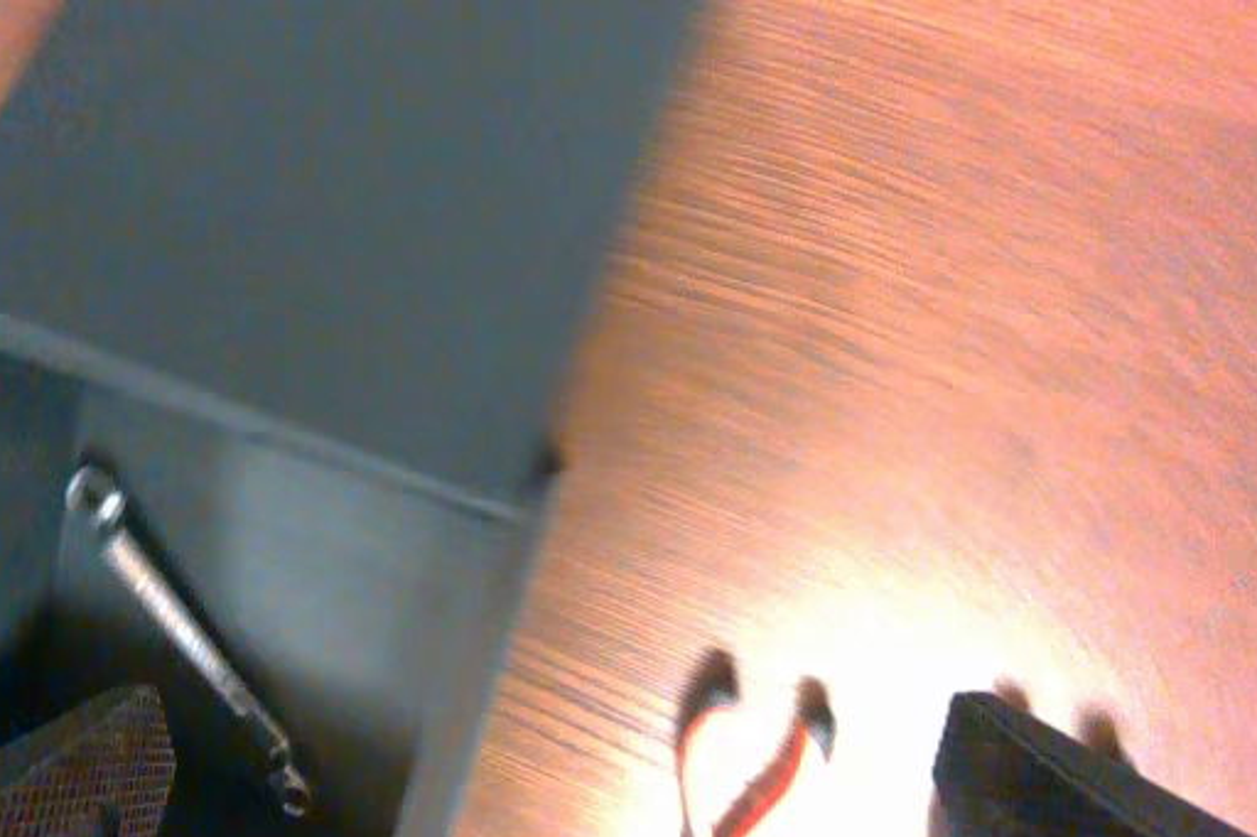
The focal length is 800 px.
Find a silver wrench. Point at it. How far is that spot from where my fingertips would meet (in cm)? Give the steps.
Where the fingertips would meet: at (551, 731), depth ≈ 9.5 cm
Silver wrench: at (94, 499), depth ≈ 32.9 cm
Forward = object depth − fingertip depth = 32.9 − 9.5 = 23.4 cm
Right of the fingertips ≈ -19.0 cm
Down from the fingertips ≈ -1.0 cm
Straight-line distance = √(forward² + right² + down²) = √(23.4² + (-19.0)² + (-1.0)²) = 30.2 cm
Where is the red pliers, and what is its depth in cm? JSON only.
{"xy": [720, 825], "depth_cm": 30.3}
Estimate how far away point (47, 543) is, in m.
0.334
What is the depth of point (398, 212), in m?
0.234
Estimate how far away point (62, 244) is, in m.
0.239
